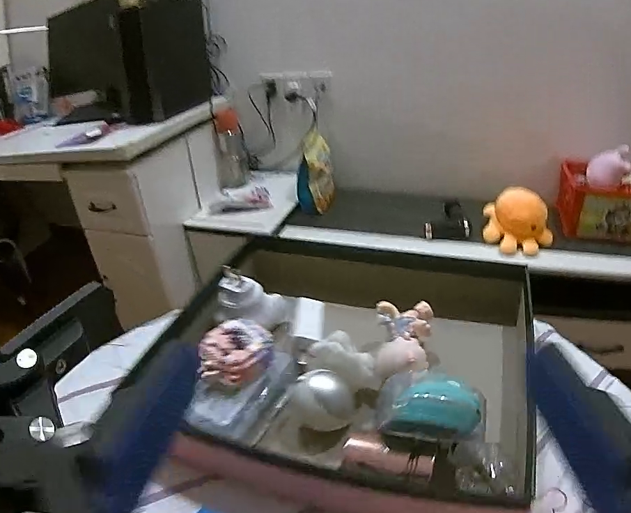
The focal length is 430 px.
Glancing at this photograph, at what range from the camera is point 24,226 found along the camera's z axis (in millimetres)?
1943

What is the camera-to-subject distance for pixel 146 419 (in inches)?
3.32

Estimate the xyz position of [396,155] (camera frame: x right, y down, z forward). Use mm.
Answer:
(252, -317, 1303)

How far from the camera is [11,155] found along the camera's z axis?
115.7 cm

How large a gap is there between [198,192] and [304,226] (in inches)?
14.16

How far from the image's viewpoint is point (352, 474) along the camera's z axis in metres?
0.210

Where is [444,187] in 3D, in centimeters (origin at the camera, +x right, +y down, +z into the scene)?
(40.7, -21.6, 130.2)

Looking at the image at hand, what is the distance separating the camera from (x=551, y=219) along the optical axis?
1.109 meters

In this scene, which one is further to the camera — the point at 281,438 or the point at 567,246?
the point at 567,246

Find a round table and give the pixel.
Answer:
(578, 500)

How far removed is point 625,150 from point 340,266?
1006 millimetres

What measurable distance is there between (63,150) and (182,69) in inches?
16.91

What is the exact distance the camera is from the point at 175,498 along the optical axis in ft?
0.830

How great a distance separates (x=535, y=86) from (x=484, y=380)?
105.3 centimetres

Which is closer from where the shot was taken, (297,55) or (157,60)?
(157,60)

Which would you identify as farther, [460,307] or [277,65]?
[277,65]

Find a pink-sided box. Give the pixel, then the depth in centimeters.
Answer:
(369, 501), 21.5 centimeters

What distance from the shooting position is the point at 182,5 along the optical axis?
3.578 feet

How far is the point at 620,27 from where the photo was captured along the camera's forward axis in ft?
2.786
